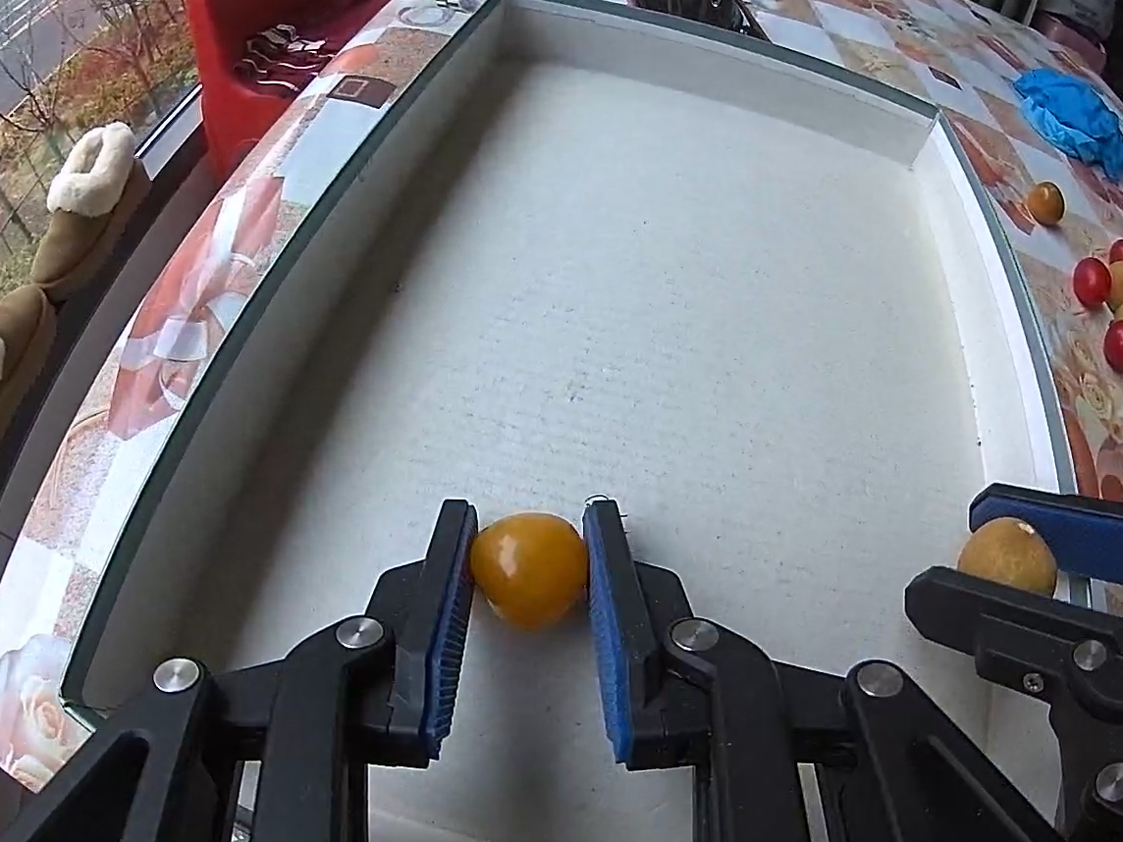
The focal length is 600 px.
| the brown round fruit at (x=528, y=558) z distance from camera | 10.3 cm |
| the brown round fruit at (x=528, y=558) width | 2.0 cm |
